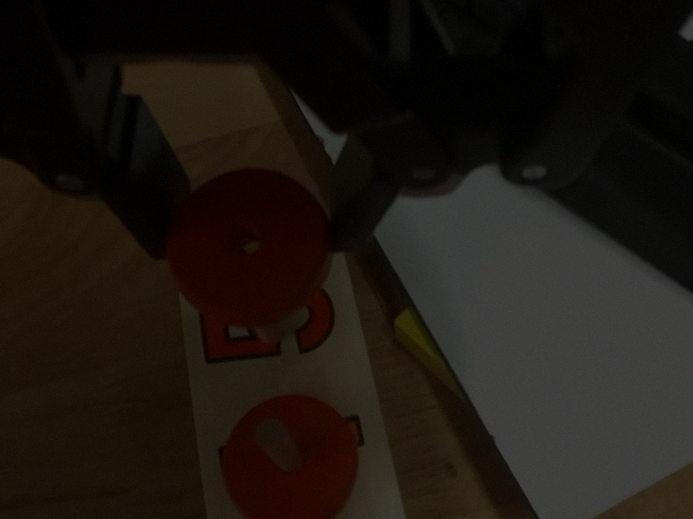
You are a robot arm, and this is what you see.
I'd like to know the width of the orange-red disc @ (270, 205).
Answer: around 36 mm
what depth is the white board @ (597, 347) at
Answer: around 195 mm
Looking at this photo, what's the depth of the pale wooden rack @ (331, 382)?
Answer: around 205 mm
